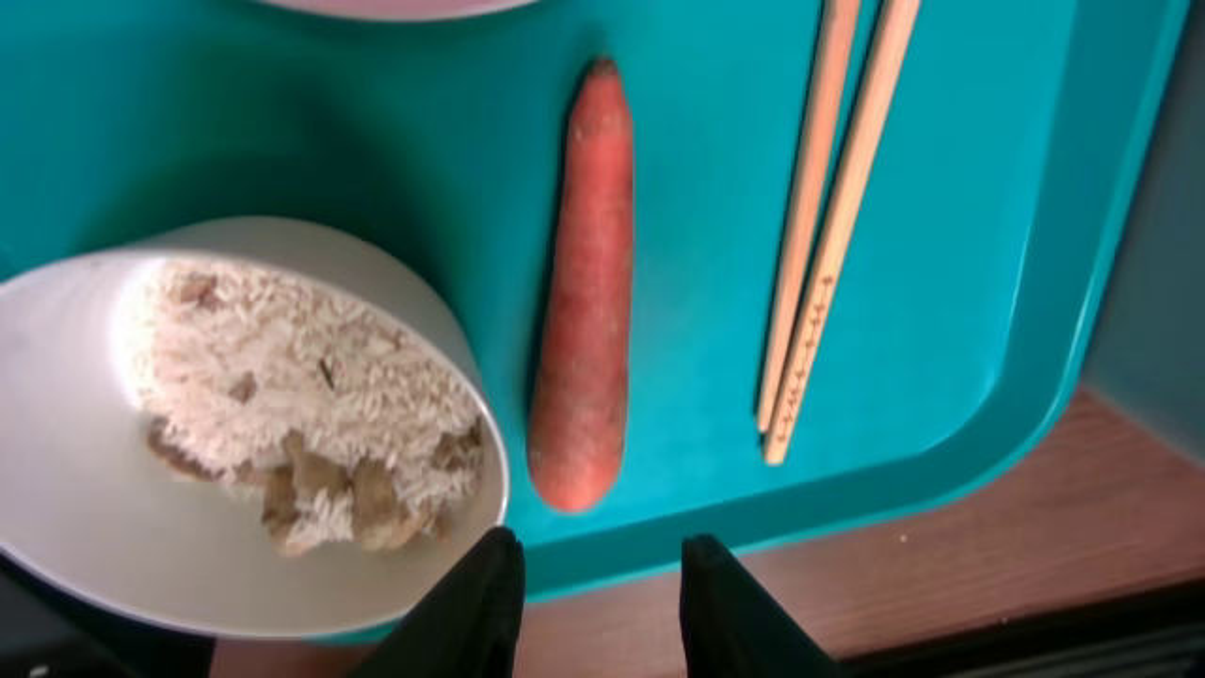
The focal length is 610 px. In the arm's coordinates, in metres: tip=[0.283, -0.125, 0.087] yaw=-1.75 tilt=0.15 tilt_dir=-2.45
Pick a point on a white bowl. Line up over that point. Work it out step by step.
White bowl: at (140, 539)
Spot straight below the gripper: (568, 322)
Gap right in the picture ≈ -0.119 m
Gap up in the picture ≈ -0.055 m
Picture right, in the arm's axes = (cos(yaw), sin(yaw)) = (cos(-1.75), sin(-1.75)) = (-0.178, -0.984)
Picture up, in the arm's axes = (-sin(yaw), cos(yaw)) = (0.984, -0.178)
Move = gap right * picture right + gap up * picture up = -0.119 * (-0.178, -0.984) + (-0.055) * (0.984, -0.178) = (-0.033, 0.127) m
Goal = tip + move = (0.283, -0.125) + (-0.033, 0.127) = (0.250, 0.002) m
Distance to move = sqrt((-0.033)^2 + 0.127^2) = 0.131 m
Already lined up (within 0.02 m)? 0.131 >= 0.02, so no
